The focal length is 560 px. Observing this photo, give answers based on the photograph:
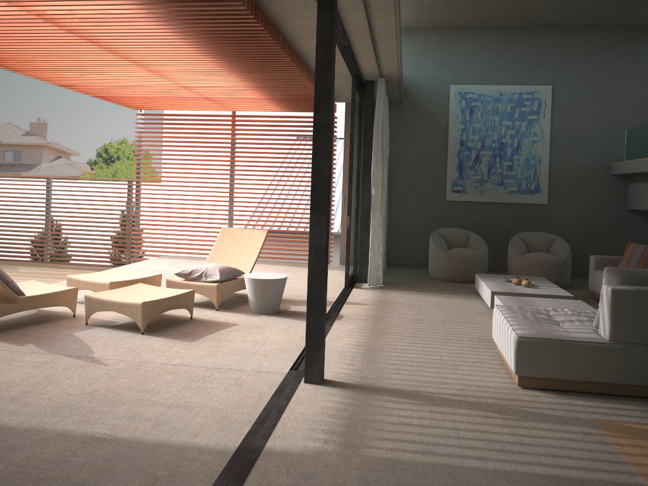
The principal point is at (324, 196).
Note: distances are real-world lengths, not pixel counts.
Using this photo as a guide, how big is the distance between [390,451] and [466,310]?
3837mm

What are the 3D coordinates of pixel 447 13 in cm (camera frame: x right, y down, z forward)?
(203, -299, 917)

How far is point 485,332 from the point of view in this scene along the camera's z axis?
5443 mm

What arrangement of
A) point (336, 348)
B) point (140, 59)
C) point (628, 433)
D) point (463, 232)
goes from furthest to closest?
point (463, 232)
point (140, 59)
point (336, 348)
point (628, 433)

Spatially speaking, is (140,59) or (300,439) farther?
(140,59)

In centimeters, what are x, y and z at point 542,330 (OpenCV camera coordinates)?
(154, 95, 395)

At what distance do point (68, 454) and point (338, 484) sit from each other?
1.34m

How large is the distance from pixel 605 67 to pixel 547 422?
799 centimetres

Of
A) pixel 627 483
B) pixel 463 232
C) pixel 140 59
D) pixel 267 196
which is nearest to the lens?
pixel 627 483

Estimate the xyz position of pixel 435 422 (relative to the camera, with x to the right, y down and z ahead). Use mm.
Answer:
(645, 1314, 3247)

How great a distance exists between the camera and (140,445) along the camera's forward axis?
2868mm

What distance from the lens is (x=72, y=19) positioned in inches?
198

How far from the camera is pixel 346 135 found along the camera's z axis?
33.5 ft

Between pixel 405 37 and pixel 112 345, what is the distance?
296 inches

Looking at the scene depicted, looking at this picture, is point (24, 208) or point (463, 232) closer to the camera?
point (463, 232)

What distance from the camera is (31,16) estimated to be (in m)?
4.96

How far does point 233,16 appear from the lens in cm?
469

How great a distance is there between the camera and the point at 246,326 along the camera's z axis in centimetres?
544

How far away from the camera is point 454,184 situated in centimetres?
991

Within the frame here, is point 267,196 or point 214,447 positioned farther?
point 267,196

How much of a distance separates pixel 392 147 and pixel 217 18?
5731 mm

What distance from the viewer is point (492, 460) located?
2804 millimetres

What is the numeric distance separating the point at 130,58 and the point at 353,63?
2.63 meters
